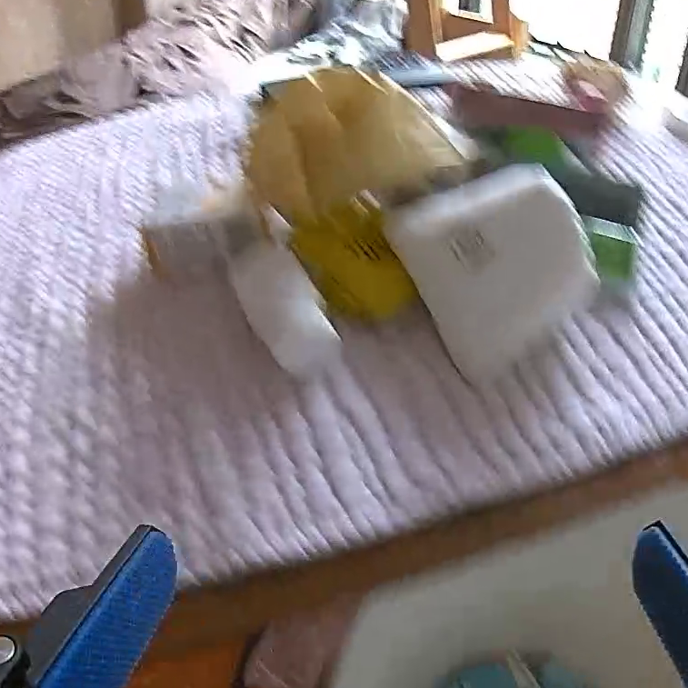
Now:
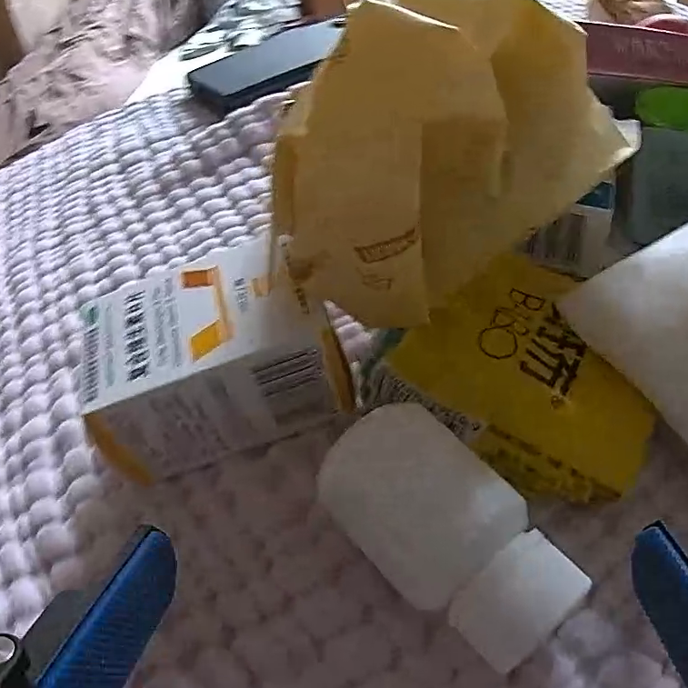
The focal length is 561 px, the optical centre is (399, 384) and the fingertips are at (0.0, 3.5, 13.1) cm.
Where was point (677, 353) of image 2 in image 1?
[422, 249]
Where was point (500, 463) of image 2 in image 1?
[321, 286]
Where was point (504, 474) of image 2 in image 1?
[326, 298]
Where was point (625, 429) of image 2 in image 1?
[393, 286]
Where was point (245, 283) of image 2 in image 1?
[239, 192]
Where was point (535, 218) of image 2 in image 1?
[373, 182]
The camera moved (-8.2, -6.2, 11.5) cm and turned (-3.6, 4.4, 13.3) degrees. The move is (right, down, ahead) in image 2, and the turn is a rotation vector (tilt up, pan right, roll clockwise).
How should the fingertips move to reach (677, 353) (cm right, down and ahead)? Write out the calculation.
Same point in image 1: (422, 249)
Lens distortion: too large to triangulate
Depth ≈ 11.1 cm
Right of the camera ≈ 6.0 cm
Down from the camera ≈ -0.7 cm
Offset = (right, down, depth) − fingertips = (6.0, -0.7, 11.1) − (0.0, 3.5, 13.1) = (6.0, -4.2, -2.0) cm
Would closing now pinch that exact spot? no
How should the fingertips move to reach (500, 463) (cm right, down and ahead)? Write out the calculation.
Same point in image 1: (321, 286)
Lens distortion: small
With the camera's turn undone = (321, 286) rotated by (3.6, -4.4, -13.3) degrees = (250, 274)
Disparity in x = 250 − 500 = -250 px
Pixels from centre = 250 − 399 = -149 px
Depth = (focal length × move right − pixels from centre × move ahead) / disparity = (561 × (-8.2) − (-149) × 11.5) / (-250) = (-4600.2 − (-1713.5)) / (-250) = -2886.7 / (-250) = 11.5 cm
Right of the camera = (x − centre x) × depth / focal length = (500 − 399) × 11.5 / 561 = 2.1 cm
Down from the camera = (y − centre y) × depth / focal length = (463 − 384) × 11.5 / 561 = 1.6 cm
Offset = (right, down, depth) − fingertips = (2.1, 1.6, 11.5) − (0.0, 3.5, 13.1) = (2.1, -1.9, -1.6) cm
Would closing now pinch that exact spot? no
